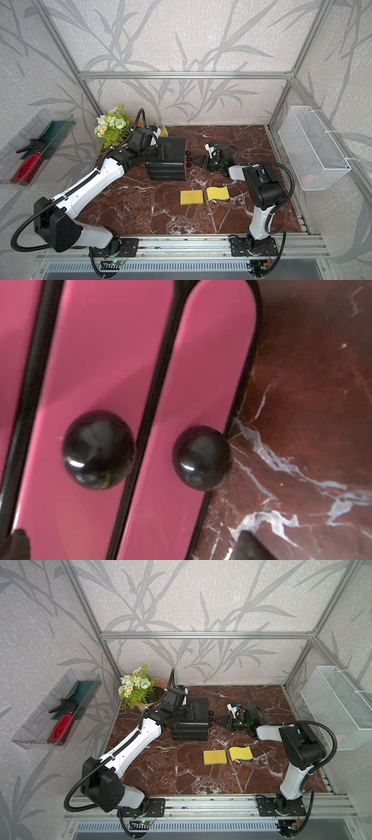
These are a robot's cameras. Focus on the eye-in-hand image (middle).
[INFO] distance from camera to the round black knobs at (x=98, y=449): 11 cm.
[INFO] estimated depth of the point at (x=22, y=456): 11 cm.
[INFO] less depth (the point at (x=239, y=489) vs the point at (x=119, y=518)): The point at (x=119, y=518).
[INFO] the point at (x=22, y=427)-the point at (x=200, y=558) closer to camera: The point at (x=22, y=427).
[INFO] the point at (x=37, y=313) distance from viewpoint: 10 cm.
